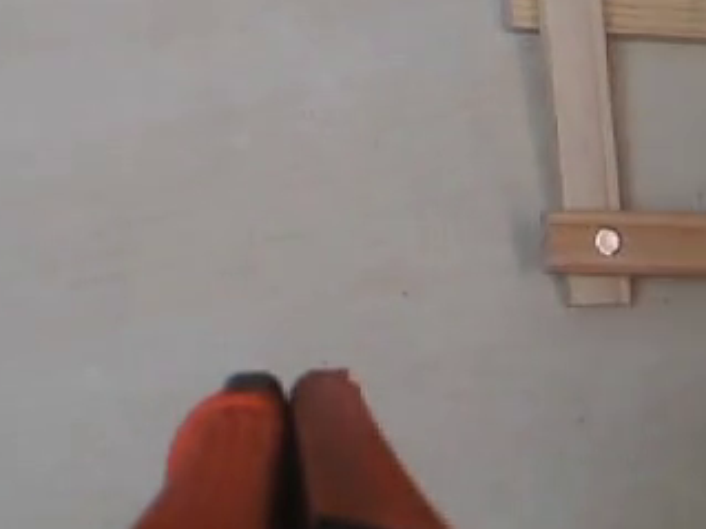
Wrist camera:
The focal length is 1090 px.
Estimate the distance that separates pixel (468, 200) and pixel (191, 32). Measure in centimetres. ~9.5 centimetres
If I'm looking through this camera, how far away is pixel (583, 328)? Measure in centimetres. ~32.4 centimetres
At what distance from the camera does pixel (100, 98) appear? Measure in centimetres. ~30.2 centimetres
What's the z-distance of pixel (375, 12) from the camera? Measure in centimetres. ~32.5 centimetres
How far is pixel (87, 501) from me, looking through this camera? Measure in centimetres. ~28.5 centimetres
